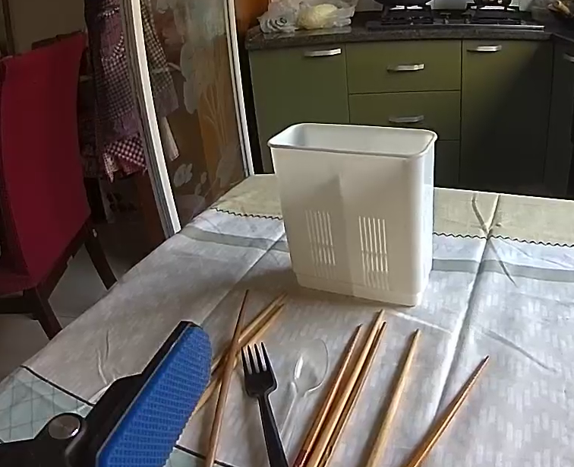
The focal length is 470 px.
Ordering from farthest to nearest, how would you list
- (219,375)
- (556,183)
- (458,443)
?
(556,183) → (219,375) → (458,443)

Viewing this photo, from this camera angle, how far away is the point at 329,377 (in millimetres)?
377

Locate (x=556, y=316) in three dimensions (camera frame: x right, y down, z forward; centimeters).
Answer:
(24.6, 8.2, 38.0)

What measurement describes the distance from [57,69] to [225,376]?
1.056 m

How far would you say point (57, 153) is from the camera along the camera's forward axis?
1.202 meters

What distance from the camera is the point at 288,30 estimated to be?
1.940 metres

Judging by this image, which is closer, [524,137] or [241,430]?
[241,430]

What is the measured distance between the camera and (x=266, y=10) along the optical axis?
214.3 cm

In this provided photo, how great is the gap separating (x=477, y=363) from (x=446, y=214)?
260 mm

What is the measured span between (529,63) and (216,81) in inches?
49.00

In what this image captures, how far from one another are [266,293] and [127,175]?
1276mm

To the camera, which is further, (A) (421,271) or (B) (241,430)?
(A) (421,271)

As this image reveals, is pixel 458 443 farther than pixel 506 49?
No

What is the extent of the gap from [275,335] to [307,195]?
133 mm

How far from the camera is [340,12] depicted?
192.4 cm

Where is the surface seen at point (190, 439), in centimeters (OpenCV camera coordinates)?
(-8.3, 16.1, 34.0)

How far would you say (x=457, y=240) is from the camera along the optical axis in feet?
1.702

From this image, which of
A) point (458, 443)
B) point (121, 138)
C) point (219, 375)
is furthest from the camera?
point (121, 138)

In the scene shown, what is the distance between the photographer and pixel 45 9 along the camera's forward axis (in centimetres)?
243.1

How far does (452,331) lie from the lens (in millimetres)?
395

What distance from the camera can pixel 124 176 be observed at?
1.603m

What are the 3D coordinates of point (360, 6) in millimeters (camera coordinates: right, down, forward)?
(324, -1120, 2109)

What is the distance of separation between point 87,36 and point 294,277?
1.113 m
